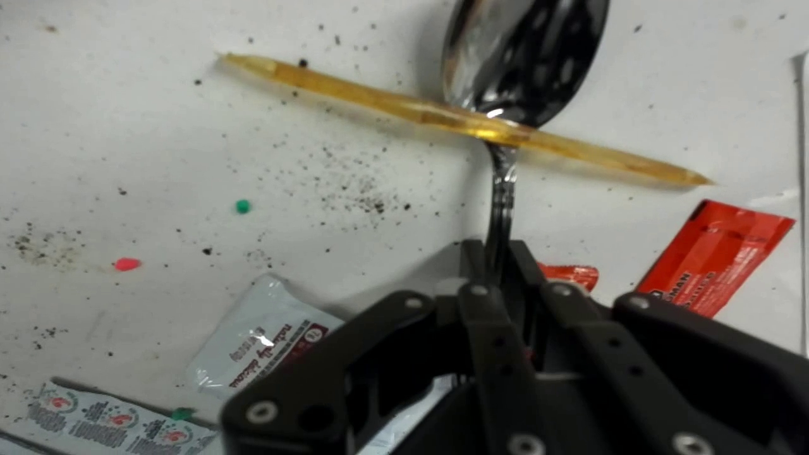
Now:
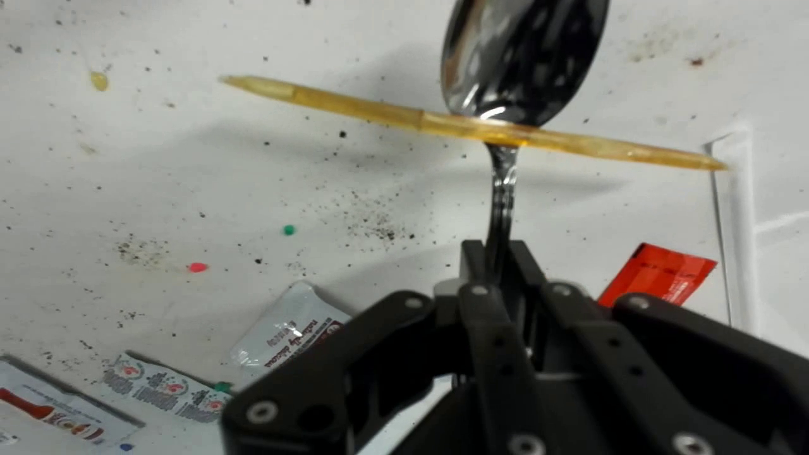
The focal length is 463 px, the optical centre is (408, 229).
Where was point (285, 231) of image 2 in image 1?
[239, 208]
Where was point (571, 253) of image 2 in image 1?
[612, 219]
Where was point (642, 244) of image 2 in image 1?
[703, 201]
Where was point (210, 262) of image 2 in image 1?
[142, 256]
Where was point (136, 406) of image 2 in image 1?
[75, 444]
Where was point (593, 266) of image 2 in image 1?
[640, 236]
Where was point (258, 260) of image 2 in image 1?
[206, 250]
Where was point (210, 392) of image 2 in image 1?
[167, 422]
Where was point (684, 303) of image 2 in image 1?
[750, 276]
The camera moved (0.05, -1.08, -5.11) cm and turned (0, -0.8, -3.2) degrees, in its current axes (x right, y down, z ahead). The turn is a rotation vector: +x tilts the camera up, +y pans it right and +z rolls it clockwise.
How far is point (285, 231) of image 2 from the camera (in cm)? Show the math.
Match in image 1: (239, 208)
Lens distortion: small
Corrected for the turn = (239, 208) rotated by (0, 0.8, 3.2) degrees = (248, 199)
Shift in x = 248 - 285 = -37 px
Pixels from centre = 248 - 408 = -160 px
Depth = (focal length * move right - pixels from centre * move ahead) / shift = (463 * 0.05 - (-160) * (-5.11)) / (-37) = (23.15 - 817.6) / (-37) = -794.45 / (-37) = 21.5 cm
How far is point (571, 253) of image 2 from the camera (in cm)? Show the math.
Match in image 1: (612, 219)
Lens distortion: small
Corrected for the turn = (612, 219) rotated by (0, 0.8, 3.2) degrees = (620, 231)
Shift in x = 620 - 571 = 49 px
Pixels from centre = 620 - 408 = 212 px
Depth = (focal length * move right - pixels from centre * move ahead) / shift = (463 * 0.05 - 212 * (-5.11)) / 49 = (23.15 - (-1083.32)) / 49 = 1106.47 / 49 = 22.6 cm
